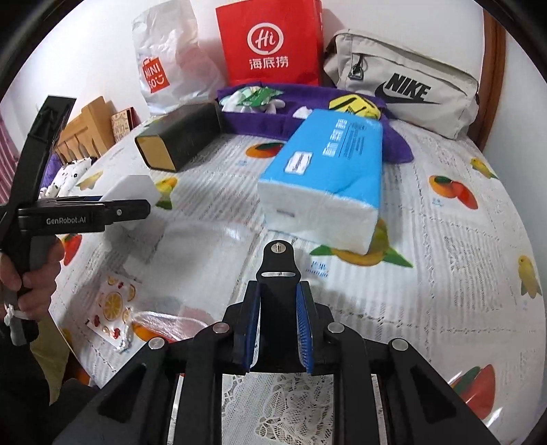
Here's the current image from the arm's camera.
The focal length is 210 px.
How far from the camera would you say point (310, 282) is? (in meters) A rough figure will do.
0.15
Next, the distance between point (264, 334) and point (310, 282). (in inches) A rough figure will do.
2
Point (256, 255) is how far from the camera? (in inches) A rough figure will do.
7
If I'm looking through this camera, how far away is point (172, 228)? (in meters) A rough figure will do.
0.20
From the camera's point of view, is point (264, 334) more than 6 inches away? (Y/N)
N.
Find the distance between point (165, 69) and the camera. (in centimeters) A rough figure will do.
36
